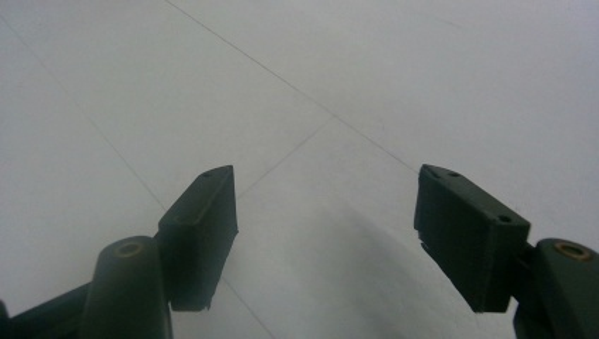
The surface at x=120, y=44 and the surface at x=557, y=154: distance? Approximately 26 centimeters.
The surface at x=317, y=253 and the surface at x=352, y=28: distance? Approximately 15 centimeters.
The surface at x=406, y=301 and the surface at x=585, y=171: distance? Approximately 11 centimeters.
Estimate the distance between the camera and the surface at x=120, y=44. Approximately 20 centimeters.
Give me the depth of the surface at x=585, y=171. Approximately 14 centimeters.
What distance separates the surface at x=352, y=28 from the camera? Approximately 20 centimeters.
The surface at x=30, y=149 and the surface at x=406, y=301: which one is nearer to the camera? The surface at x=406, y=301.
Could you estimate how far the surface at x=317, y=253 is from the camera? Approximately 13 centimeters.
